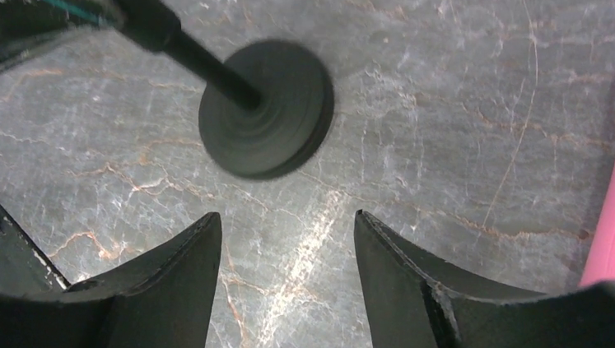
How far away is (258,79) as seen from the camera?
26.0 cm

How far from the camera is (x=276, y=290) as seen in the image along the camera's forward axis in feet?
0.784

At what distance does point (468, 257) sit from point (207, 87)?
0.718 feet

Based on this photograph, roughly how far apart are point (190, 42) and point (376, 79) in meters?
0.123

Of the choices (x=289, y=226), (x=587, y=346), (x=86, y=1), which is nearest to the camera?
(x=587, y=346)

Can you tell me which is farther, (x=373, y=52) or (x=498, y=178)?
(x=373, y=52)

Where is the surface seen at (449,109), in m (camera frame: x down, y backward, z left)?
(-0.040, -0.222, -0.087)

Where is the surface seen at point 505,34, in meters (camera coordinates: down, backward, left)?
(-0.084, -0.219, -0.119)

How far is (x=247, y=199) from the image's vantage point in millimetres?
263

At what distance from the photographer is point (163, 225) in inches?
11.33

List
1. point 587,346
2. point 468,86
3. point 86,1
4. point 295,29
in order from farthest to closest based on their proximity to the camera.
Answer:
point 295,29 > point 468,86 > point 86,1 > point 587,346

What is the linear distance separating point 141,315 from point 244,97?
0.196 m

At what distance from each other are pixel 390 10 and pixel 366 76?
50 millimetres

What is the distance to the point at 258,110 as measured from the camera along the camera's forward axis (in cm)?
25.5

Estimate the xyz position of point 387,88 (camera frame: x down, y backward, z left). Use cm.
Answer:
(-5.7, -24.0, -5.3)

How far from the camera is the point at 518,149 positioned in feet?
0.667

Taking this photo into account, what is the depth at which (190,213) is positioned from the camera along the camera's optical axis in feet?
0.917

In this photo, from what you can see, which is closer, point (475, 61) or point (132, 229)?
point (475, 61)

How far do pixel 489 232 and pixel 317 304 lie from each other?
110 mm

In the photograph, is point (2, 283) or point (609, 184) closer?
point (609, 184)

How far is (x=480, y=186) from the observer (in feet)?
0.678

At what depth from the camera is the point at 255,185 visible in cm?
26.3

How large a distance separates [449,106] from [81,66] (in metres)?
0.380
